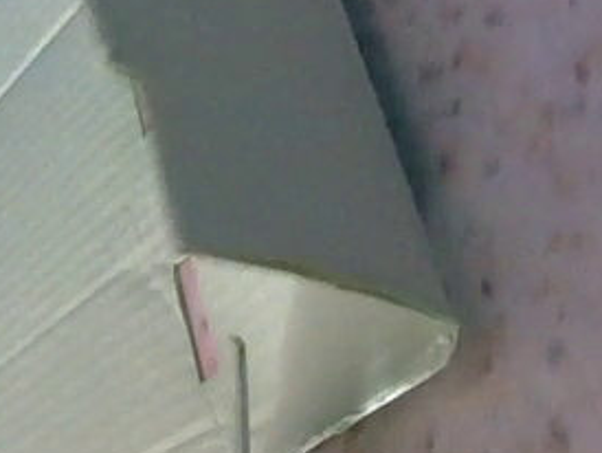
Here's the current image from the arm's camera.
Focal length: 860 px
further back: the surface at (286, 357) or the surface at (97, 218): surface at (97, 218)
the surface at (310, 14) distance from the surface at (95, 256) (inches): 2.5
the surface at (416, 407) camera depth (inches): 4.0
